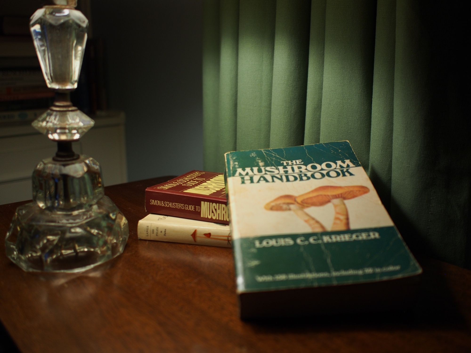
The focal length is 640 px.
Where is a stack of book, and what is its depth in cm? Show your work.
Location: (187, 210)
Endpoints: (139, 221), (226, 205)
Apparent span = √((226 - 139)² + (221 - 205)²) = 88 px
True span ≈ 9.5 cm
Distance from the camera = focal length × true span / apparent span = 640 × 9.5 / 88 = 69.1 cm
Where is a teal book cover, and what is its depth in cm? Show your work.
Location: (310, 220)
Endpoints: (226, 186), (420, 268)
Apparent span = √((420 - 226)² + (268 - 186)²) = 211 px
True span ≈ 19.4 cm
Distance from the camera = focal length × true span / apparent span = 640 × 19.4 / 211 = 58.8 cm
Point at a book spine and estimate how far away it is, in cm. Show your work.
Location: (182, 233)
Endpoints: (137, 227), (230, 238)
Apparent span = √((230 - 137)² + (238 - 227)²) = 94 px
True span ≈ 10.0 cm
Distance from the camera = focal length × true span / apparent span = 640 × 10.0 / 94 = 68.1 cm
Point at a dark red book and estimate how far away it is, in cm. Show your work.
Location: (190, 197)
Endpoints: (145, 196), (226, 198)
Apparent span = √((226 - 145)² + (198 - 196)²) = 81 px
True span ≈ 8.9 cm
Distance from the camera = focal length × true span / apparent span = 640 × 8.9 / 81 = 70.3 cm
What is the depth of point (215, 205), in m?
0.683
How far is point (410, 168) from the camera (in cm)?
67.1
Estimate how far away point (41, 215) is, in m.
0.629
